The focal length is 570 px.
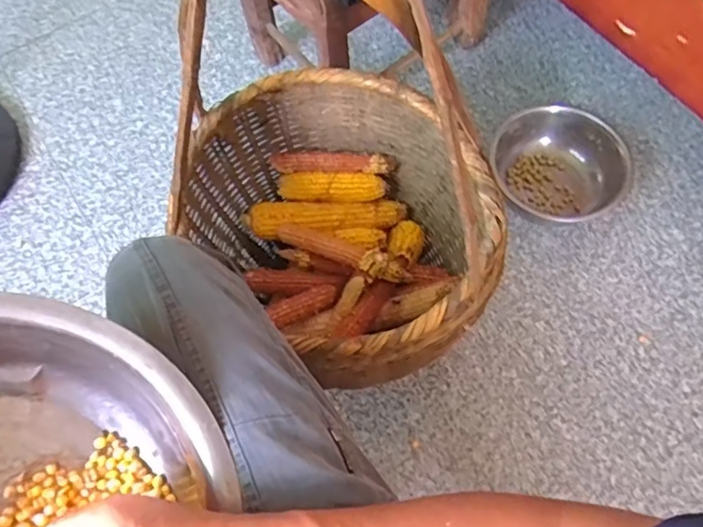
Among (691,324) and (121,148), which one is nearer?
(691,324)

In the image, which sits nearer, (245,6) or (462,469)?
(462,469)

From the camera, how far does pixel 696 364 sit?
87.9 cm

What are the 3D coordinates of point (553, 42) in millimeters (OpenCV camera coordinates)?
(400, -439, 1136)

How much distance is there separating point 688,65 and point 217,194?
70.3cm

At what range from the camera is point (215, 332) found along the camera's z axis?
0.460 metres

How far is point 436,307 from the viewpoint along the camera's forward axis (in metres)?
0.595

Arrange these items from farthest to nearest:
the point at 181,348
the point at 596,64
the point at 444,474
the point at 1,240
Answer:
the point at 596,64
the point at 1,240
the point at 444,474
the point at 181,348

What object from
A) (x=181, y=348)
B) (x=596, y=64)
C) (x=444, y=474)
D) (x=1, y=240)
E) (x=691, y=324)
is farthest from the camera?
(x=596, y=64)

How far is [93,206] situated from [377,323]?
58.4 centimetres

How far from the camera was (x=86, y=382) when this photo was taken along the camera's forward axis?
0.468 m

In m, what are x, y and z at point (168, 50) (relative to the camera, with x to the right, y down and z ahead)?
(-0.367, -0.428, 1.154)

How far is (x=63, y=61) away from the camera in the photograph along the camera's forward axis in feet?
3.835

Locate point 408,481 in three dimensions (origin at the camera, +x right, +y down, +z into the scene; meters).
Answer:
(0.081, 0.309, 0.814)

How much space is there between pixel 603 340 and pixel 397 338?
467 millimetres

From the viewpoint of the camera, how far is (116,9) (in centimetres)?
121.2

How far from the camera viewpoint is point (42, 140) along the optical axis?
1.085 meters

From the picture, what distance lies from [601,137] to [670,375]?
400mm

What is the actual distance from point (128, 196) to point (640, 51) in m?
0.881

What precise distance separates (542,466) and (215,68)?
939 millimetres

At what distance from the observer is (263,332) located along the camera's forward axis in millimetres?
486

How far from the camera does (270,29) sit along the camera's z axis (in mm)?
1052

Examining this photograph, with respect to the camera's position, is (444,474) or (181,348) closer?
(181,348)
